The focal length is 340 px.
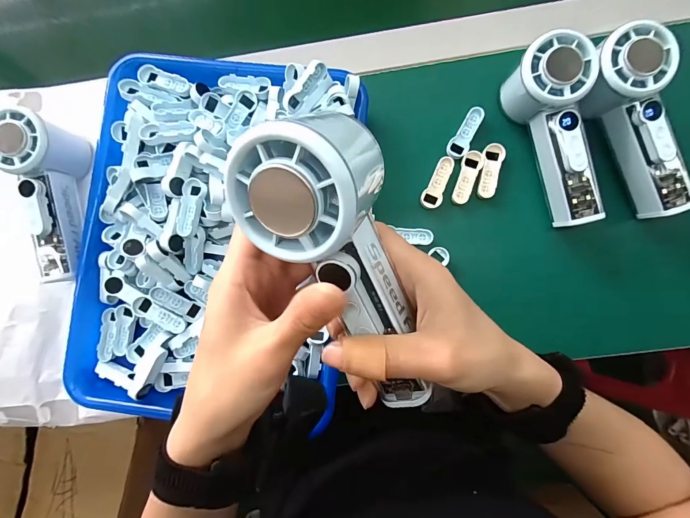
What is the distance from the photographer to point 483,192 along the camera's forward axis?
0.322 metres

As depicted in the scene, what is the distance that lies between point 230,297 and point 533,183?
0.943ft

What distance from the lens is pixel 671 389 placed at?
2.141ft

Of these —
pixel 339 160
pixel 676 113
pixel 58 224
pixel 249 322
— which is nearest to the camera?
pixel 339 160

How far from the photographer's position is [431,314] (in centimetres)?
17.0

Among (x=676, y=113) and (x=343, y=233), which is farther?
(x=676, y=113)

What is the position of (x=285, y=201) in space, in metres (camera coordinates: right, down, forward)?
(-0.023, -0.022, 0.134)

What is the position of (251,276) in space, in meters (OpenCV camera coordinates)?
(-0.048, 0.009, 0.177)

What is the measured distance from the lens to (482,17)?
32.6 centimetres

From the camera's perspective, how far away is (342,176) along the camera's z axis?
0.413 feet

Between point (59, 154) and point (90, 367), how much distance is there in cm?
19.8

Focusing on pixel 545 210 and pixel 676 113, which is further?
pixel 676 113

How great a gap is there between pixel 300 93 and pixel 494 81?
0.184 metres

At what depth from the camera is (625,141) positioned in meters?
0.293

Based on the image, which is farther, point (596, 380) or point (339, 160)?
point (596, 380)

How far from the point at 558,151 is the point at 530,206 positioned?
0.053 m

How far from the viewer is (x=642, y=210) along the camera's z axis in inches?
11.83

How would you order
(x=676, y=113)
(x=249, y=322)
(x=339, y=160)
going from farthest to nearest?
(x=676, y=113) → (x=249, y=322) → (x=339, y=160)

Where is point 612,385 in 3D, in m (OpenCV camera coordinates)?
(0.580, 0.275, 0.747)

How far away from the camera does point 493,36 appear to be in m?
0.323

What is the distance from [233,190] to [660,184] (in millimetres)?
341

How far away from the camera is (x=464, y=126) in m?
0.328

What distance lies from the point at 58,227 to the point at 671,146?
526 mm
